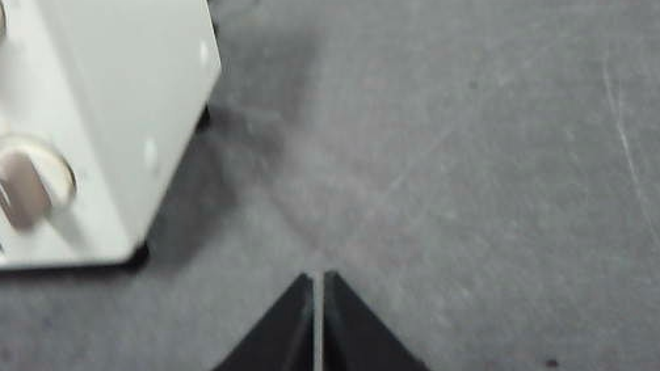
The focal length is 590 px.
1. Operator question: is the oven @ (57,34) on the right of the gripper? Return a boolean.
False
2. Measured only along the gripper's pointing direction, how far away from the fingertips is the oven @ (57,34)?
Approx. 123 millimetres
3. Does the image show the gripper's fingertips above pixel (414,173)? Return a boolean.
False
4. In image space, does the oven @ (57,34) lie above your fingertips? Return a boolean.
True
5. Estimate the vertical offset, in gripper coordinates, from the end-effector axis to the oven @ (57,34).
Up 31 millimetres
